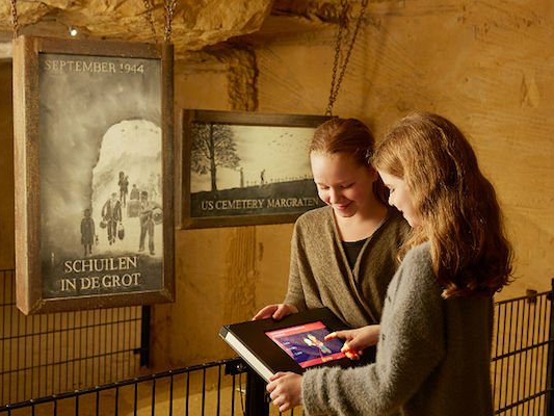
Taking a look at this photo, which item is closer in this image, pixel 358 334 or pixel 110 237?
pixel 358 334

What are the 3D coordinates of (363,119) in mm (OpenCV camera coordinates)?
(517, -532, 3594)

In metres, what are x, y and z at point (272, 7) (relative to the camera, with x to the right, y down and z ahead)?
(-0.02, -1.16, 3.48)

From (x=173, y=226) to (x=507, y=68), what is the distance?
177 centimetres

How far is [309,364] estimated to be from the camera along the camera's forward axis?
141 centimetres

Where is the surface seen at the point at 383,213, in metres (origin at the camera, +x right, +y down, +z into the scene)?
(0.31, 0.02, 1.77)

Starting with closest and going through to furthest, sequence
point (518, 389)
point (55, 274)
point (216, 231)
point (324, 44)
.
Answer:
1. point (55, 274)
2. point (518, 389)
3. point (324, 44)
4. point (216, 231)

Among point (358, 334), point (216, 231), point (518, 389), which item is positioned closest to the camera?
point (358, 334)

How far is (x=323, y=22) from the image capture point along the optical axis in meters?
3.66

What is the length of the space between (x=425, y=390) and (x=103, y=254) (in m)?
1.25

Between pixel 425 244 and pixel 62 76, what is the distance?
134 cm

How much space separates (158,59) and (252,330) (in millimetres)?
1042

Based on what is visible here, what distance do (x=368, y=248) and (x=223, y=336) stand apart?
470 mm

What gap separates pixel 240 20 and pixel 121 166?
148 cm

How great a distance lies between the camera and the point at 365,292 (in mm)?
1688

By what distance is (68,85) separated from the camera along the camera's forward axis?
1.96 m

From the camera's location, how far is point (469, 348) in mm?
1187

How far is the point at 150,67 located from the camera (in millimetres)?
2084

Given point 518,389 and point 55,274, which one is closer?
point 55,274

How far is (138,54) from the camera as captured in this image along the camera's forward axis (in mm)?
2052

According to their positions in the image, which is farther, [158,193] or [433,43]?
[433,43]

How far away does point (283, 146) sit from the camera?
322 centimetres

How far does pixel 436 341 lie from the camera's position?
3.75 ft
